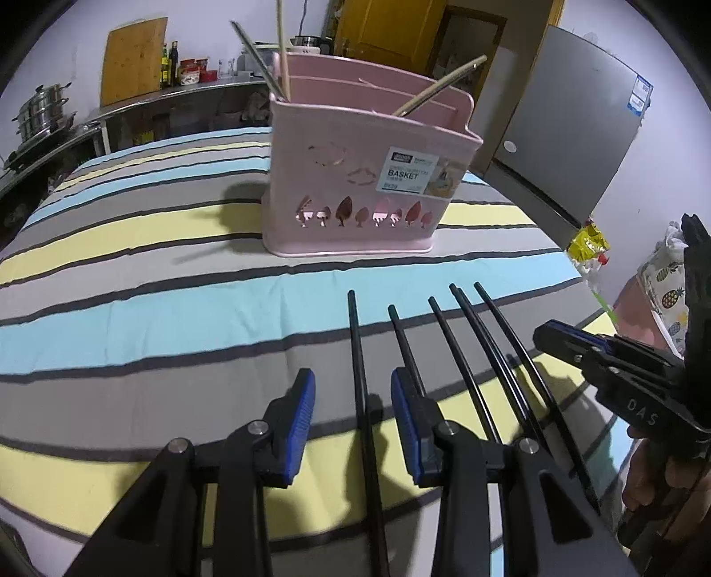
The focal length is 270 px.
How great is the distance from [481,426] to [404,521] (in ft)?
0.24

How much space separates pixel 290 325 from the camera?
0.15m

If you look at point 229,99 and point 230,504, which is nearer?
point 230,504

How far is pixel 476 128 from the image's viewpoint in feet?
7.42

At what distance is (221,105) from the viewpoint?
3.494 feet

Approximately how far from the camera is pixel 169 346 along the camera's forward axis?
129mm

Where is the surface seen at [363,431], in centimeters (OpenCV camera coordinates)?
(0.6, 6.3, 12.6)

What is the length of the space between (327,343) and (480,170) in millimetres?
3107

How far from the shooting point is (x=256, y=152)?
297 millimetres

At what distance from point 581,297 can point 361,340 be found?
0.28 meters

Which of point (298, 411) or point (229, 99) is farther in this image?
point (229, 99)

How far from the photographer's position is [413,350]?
0.531 ft

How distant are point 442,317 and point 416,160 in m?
0.11

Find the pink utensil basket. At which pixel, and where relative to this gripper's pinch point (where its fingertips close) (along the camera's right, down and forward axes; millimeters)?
(356, 177), offset (3, -116, 29)

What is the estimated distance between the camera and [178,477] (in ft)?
0.17

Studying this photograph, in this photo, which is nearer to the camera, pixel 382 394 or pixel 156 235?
pixel 382 394

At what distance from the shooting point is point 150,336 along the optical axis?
0.421 feet

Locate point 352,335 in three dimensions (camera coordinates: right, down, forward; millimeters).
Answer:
(1, 18, 159)
